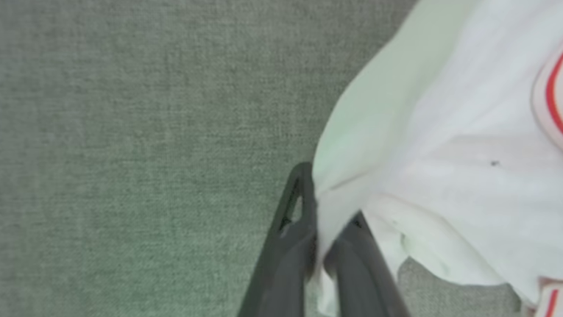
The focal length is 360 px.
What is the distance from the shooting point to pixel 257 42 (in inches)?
5.17

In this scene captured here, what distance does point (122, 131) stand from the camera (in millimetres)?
138

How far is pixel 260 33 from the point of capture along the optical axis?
13.1 cm

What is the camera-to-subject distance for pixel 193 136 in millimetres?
138

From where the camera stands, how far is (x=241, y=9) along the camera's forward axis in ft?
0.424

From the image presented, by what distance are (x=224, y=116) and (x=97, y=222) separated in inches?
2.43

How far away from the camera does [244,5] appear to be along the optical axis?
0.129 metres

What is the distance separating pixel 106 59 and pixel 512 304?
19.1 centimetres

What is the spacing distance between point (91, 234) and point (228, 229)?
0.051m

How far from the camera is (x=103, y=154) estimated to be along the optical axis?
0.140 meters

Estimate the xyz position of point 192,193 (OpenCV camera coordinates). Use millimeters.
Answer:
(-33, 13, 142)

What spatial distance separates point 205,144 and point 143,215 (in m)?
0.036

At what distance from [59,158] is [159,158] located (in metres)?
0.036

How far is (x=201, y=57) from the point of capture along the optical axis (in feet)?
0.435

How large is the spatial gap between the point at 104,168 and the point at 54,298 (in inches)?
2.18

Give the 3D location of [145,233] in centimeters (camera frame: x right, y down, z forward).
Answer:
(-5.1, 2.8, 14.5)

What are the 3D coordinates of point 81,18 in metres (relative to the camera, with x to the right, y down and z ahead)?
(-0.072, -0.050, 0.132)

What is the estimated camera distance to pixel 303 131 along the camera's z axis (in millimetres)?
137
